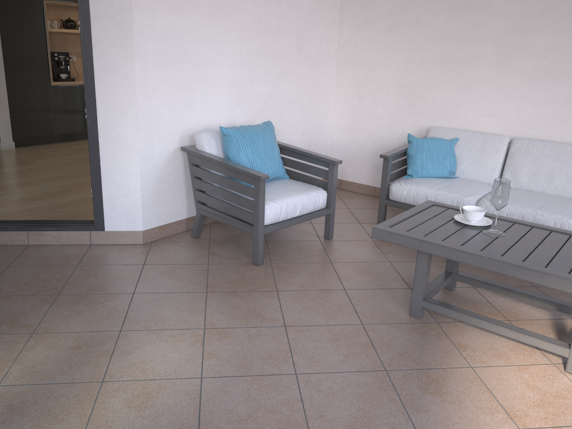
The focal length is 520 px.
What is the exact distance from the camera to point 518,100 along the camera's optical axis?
402 centimetres

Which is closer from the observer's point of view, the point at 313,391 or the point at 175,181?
the point at 313,391

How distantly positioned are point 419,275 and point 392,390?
71 centimetres

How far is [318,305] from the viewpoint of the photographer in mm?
2840

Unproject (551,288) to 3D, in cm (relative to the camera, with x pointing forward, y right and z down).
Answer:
(317, 163, 46)

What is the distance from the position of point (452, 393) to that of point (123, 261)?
2111mm

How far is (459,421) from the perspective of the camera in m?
1.99

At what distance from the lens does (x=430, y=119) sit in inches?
177

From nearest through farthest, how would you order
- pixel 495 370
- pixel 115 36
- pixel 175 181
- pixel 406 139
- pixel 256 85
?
1. pixel 495 370
2. pixel 115 36
3. pixel 175 181
4. pixel 256 85
5. pixel 406 139

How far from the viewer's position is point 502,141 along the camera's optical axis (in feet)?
13.0

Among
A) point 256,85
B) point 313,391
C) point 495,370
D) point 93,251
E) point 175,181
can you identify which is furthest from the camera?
point 256,85

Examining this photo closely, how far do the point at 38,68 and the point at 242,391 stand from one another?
6.36 meters

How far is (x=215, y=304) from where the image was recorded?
9.23ft

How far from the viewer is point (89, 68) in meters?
3.20

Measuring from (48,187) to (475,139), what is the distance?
4.05 meters

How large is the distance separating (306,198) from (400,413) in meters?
1.78

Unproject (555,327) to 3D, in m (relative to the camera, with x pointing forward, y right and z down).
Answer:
(2.71, 1.41, 0.59)

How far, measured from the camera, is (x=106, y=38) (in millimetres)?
3163

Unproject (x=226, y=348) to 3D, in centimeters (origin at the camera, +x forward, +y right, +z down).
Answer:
(241, -28, 62)

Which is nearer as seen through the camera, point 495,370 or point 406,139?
point 495,370

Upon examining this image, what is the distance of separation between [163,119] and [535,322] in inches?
102

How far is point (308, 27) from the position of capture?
177 inches

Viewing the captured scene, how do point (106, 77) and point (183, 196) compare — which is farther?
point (183, 196)
